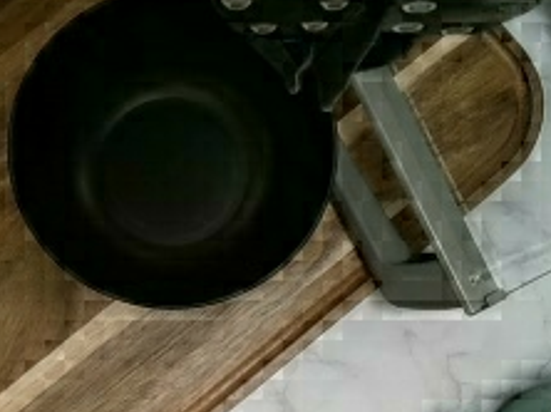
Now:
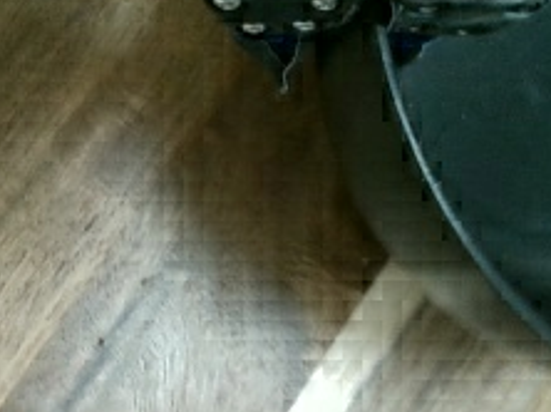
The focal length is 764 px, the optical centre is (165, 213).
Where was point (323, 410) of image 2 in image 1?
[73, 354]
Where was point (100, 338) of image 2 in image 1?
out of view
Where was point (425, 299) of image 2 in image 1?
[146, 313]
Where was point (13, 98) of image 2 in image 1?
out of view
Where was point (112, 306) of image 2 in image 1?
out of view
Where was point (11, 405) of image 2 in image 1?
out of view
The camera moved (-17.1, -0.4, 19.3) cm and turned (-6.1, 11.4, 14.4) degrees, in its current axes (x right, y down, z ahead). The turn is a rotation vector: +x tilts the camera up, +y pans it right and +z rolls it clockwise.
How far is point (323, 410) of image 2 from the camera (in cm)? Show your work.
Match in image 1: (73, 354)
Lens distortion: small
With the camera's turn undone = (73, 354) rotated by (6.1, -11.4, -14.4) degrees = (-53, 314)
Disparity in x = -53 − 323 = -376 px
Pixels from centre = -53 − 165 = -218 px
Depth = (focal length × move right − pixels from centre × move ahead) / disparity = (764 × (-17.1) − (-218) × 19.3) / (-376) = (-13064.4 − (-4207.4)) / (-376) = -8857 / (-376) = 23.6 cm
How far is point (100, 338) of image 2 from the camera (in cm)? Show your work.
Match in image 1: out of view, so can't triangulate
Estimated depth ≈ 22.6 cm
